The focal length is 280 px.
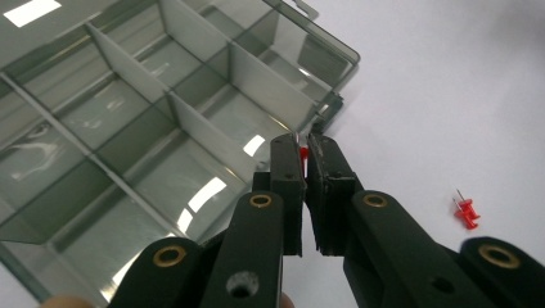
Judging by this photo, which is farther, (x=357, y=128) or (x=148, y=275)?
(x=357, y=128)

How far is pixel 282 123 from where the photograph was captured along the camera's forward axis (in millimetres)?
194

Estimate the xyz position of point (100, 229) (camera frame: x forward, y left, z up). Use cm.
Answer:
(15.4, 9.6, -4.2)

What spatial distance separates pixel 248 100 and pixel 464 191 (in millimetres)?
169

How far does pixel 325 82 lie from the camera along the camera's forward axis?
0.21m

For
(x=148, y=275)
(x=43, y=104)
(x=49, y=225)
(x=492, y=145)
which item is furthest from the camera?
(x=492, y=145)

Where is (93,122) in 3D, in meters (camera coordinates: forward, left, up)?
(0.175, 0.113, 0.020)

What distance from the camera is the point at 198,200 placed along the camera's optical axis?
0.17 metres

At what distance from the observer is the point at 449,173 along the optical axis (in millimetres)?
203

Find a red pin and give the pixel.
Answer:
(303, 153)

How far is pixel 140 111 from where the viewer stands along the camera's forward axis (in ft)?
0.60

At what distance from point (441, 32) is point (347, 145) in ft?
0.53

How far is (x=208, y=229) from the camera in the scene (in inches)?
6.43

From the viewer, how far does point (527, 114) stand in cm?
23.6

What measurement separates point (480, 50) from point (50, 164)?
13.89 inches

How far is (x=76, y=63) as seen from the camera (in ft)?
0.61

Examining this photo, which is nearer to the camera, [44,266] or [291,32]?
[44,266]

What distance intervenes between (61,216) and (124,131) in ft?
0.19
